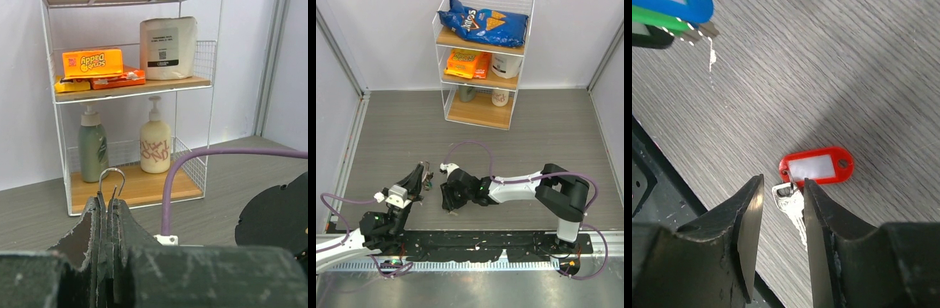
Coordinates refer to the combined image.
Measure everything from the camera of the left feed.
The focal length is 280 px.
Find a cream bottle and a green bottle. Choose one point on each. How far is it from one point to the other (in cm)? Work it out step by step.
Cream bottle: at (155, 143), depth ≈ 66.9 cm
Green bottle: at (92, 149), depth ≈ 64.5 cm
Gap in the image plane ≈ 14.9 cm
Depth gap = 66.9 − 64.5 = 2.4 cm
Distance = √(gap in the image plane² + depth gap²) = √(14.9² + 2.4²) = 15.1 cm
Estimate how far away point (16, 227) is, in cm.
56.1
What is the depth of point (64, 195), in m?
0.664
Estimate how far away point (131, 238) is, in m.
0.085
